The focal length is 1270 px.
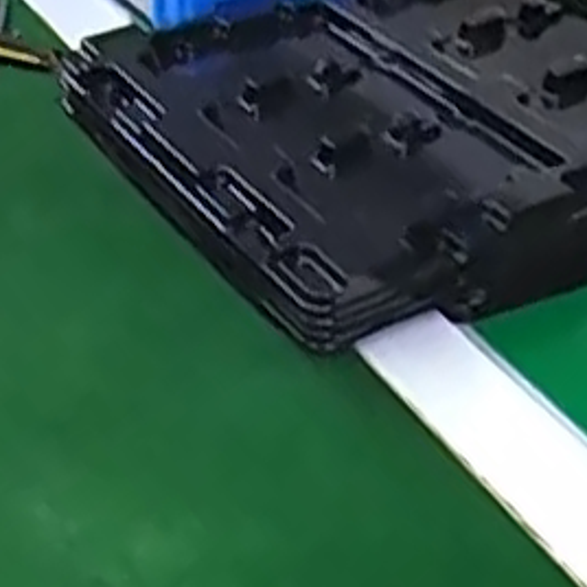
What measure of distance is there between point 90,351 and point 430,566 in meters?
0.142

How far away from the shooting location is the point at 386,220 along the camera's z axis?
0.472m

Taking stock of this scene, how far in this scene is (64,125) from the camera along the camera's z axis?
55.4 centimetres

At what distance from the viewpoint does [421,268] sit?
45.9 centimetres

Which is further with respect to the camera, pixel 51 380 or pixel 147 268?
pixel 147 268

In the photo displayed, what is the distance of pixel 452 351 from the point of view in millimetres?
471

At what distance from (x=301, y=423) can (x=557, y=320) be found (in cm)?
15.0

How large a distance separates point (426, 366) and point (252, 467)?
3.30 inches

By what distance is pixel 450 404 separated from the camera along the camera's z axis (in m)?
0.450

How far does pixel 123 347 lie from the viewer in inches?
17.57

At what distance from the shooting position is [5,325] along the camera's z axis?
0.461 metres

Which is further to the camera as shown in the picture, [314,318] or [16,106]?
[16,106]

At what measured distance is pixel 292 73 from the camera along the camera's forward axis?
1.857 feet

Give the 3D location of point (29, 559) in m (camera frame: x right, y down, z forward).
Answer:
(-0.079, 0.080, 0.373)

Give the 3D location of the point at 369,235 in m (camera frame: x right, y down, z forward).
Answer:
(0.027, -0.021, 0.462)

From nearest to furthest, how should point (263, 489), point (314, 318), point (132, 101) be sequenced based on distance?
point (263, 489)
point (314, 318)
point (132, 101)

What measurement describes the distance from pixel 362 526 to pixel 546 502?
6.2cm

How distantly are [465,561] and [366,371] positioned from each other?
0.087m

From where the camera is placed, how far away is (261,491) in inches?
15.99

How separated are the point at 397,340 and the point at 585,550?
0.105 m

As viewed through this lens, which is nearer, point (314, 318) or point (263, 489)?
point (263, 489)

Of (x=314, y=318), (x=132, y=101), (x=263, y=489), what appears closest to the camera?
(x=263, y=489)

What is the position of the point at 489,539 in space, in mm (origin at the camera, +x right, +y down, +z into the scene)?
(60, 76, 397)
